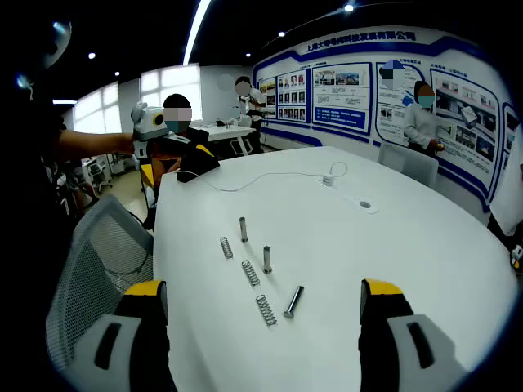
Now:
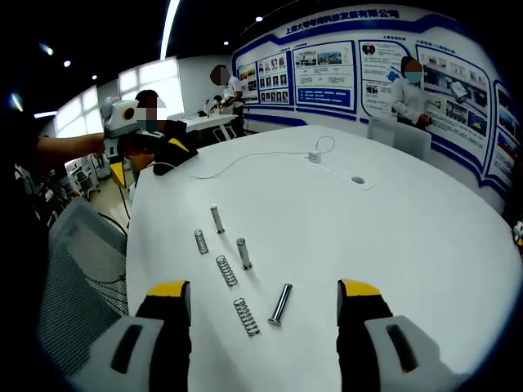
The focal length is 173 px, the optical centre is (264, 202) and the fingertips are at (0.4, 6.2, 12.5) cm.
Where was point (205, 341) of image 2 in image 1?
[231, 329]
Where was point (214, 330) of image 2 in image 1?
[238, 319]
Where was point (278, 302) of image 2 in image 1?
[291, 300]
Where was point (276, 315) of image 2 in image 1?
[289, 310]
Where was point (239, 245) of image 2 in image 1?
[265, 252]
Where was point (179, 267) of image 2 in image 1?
[205, 268]
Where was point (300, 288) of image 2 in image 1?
[310, 290]
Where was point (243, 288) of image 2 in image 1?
[263, 287]
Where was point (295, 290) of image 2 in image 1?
[306, 291]
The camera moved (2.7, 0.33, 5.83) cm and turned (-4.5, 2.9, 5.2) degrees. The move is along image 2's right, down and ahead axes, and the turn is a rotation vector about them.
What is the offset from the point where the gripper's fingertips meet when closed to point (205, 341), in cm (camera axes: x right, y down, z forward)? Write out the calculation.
Same point in image 1: (231, 329)
Lens distortion: too large to triangulate
Estimated depth ≈ 14.8 cm
Right of the camera ≈ -7.1 cm
Down from the camera ≈ 16.8 cm
From the fingertips = (right, down, depth) − fingertips = (-7.1, 16.8, 14.8) − (0.4, 6.2, 12.5) = (-7.5, 10.6, 2.3) cm
Is that point where the fingertips would close? no
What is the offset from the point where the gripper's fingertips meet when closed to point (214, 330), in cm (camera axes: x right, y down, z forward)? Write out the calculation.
Same point in image 1: (238, 319)
Lens distortion: too large to triangulate
Estimated depth ≈ 16.3 cm
Right of the camera ≈ -6.1 cm
Down from the camera ≈ 15.7 cm
From the fingertips = (right, down, depth) − fingertips = (-6.1, 15.7, 16.3) − (0.4, 6.2, 12.5) = (-6.5, 9.5, 3.8) cm
Is that point where the fingertips would close? no
